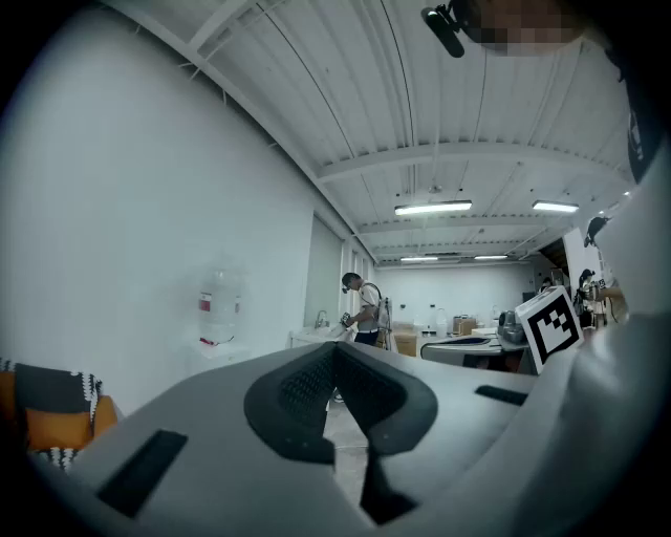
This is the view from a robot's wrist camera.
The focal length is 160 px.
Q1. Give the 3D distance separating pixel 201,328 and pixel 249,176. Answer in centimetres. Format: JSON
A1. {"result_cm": 124.9}

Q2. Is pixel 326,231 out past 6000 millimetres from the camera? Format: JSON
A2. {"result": false}

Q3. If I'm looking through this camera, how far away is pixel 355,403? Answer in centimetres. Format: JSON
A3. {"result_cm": 7.6}

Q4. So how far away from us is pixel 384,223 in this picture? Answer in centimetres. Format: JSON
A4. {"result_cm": 342.5}

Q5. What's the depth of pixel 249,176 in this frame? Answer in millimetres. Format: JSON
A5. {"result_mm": 1197}

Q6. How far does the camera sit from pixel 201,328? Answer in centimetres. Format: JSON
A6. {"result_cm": 71.1}

